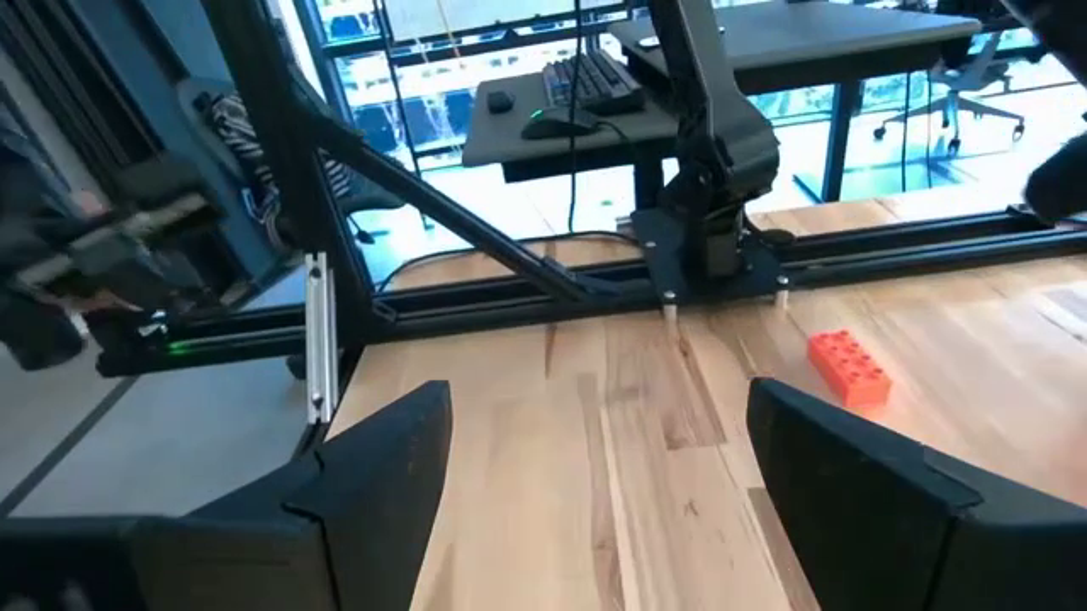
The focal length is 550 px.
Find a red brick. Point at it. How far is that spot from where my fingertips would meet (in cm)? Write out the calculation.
Where the fingertips would meet: pixel (608, 400), depth ~ 10.9 cm
Red brick: pixel (850, 369), depth ~ 41.0 cm
Forward = object depth - fingertip depth = 41.0 - 10.9 = 30.1 cm
Right of the fingertips ~ 21.1 cm
Down from the fingertips ~ 2.8 cm
Straight-line distance = sqrt(forward**2 + right**2 + down**2) = sqrt(30.1**2 + 21.1**2 + 2.8**2) = 36.9 cm
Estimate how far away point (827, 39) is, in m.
0.816
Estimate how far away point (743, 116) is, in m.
0.467
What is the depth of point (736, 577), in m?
0.309
